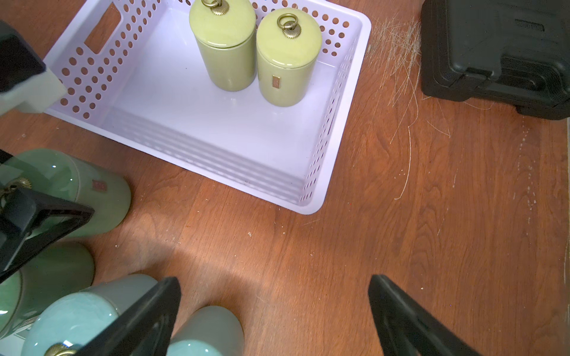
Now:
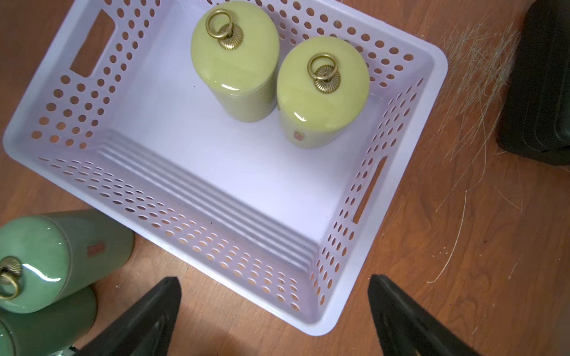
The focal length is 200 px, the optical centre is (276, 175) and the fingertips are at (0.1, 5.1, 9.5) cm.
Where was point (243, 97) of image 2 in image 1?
[231, 53]
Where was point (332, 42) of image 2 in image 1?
[292, 9]
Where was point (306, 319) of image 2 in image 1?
[299, 204]
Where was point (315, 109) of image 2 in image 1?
[285, 50]
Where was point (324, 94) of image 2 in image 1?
[290, 39]
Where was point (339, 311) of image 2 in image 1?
[323, 193]
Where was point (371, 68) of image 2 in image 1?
[323, 40]
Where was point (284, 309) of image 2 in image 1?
[280, 198]
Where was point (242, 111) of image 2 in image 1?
[230, 72]
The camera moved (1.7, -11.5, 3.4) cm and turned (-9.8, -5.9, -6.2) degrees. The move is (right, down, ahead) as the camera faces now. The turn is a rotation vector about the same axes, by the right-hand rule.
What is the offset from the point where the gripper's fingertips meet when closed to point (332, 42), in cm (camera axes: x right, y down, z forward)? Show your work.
In image 1: (292, 9)
Lens distortion: small, but non-square pixels can throw off triangulation
Depth ~ 16.5 cm
Right of the camera ~ 4.6 cm
Down from the camera ~ -10.2 cm
Offset = (right, down, depth) - fingertips = (4.6, -10.2, 16.5) - (0.1, 5.1, 9.5) = (4.5, -15.3, 7.0) cm
Would closing now pinch that exact spot? no
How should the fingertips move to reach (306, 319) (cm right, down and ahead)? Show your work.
In image 1: (299, 204)
Lens distortion: small
Without the rotation = (299, 204) rotated by (9.8, 5.9, 6.2) degrees = (318, 173)
Shift in y = 173 - 319 = -146 px
Pixels from centre = 173 - 175 = -2 px
Depth = (focal length * move down - pixels from centre * move ahead) / shift = (200 * (-11.5) - (-2) * 3.4) / (-146) = (-2300 - (-6.8)) / (-146) = -2293.2 / (-146) = 15.7 cm
Right of the camera ~ 2.4 cm
Down from the camera ~ 10.6 cm
Offset = (right, down, depth) - fingertips = (2.4, 10.6, 15.7) - (0.1, 5.1, 9.5) = (2.3, 5.5, 6.2) cm
Would closing now pinch that exact spot? no
